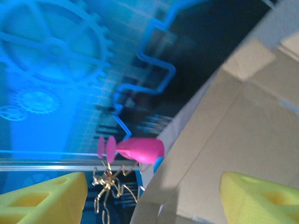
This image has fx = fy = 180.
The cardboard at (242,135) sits 22.6 cm from the camera.
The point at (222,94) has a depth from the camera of 20.7 cm.
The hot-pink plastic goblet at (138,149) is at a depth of 56.3 cm.
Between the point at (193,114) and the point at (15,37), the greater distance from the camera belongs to the point at (15,37).
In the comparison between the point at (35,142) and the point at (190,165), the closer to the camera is the point at (190,165).
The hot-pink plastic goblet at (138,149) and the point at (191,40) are 35.6 cm apart.
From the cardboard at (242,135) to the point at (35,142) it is 78.3 cm.
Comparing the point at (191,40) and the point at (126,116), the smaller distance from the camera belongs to the point at (191,40).
